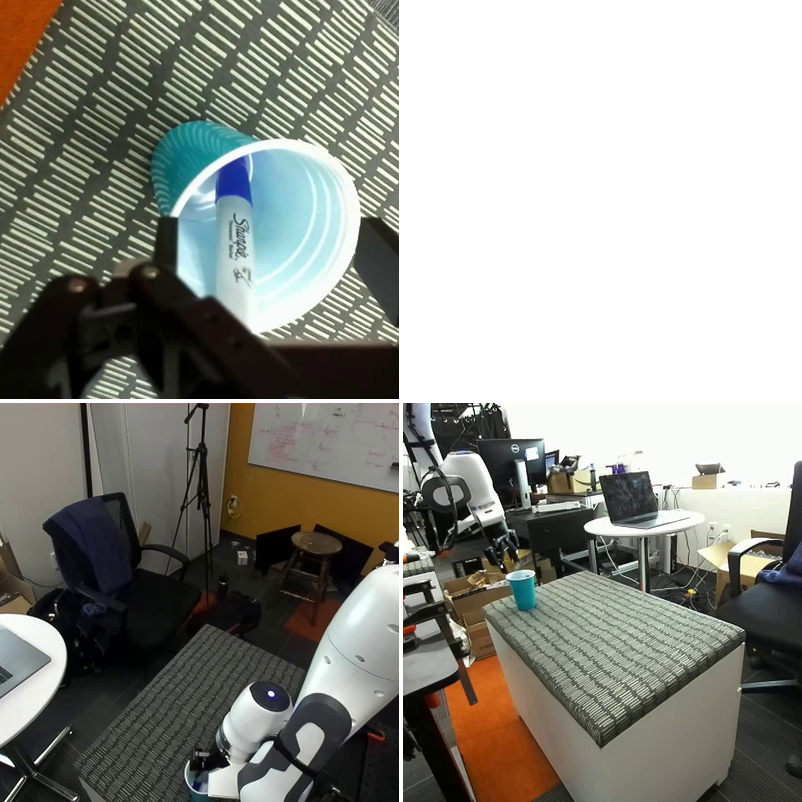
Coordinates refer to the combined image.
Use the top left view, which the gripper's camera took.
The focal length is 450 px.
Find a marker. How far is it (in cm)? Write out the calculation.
Location: (235, 244)
Endpoints: (219, 242), (253, 242)
Size in pixels = 253 - 219 = 34 px
Real size ≈ 1.8 cm
Distance = focal length · real size / size in pixels = 450 · 1.8 / 34 = 23.8 cm
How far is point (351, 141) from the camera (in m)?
0.33
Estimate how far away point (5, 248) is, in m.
0.29
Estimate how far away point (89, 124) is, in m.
0.28
